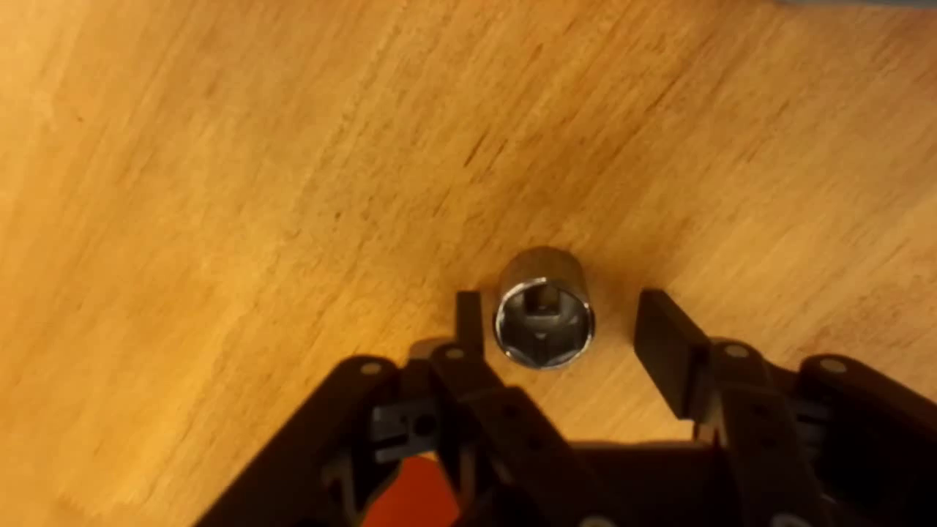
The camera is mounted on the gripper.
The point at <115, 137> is 0mm above the table.
